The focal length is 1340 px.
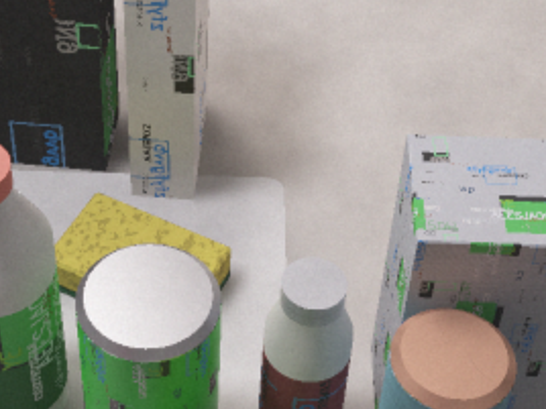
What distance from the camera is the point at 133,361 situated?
58.6cm

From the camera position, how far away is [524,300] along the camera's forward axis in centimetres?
60.4

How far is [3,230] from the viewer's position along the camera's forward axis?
590mm

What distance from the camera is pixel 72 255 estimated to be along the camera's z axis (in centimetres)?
73.8

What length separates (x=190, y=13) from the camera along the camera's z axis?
2.269ft

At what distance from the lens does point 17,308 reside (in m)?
0.613

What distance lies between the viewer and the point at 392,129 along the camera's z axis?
85.2cm

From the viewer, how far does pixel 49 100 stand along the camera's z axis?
2.534 feet

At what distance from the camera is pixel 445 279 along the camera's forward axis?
59.4 cm
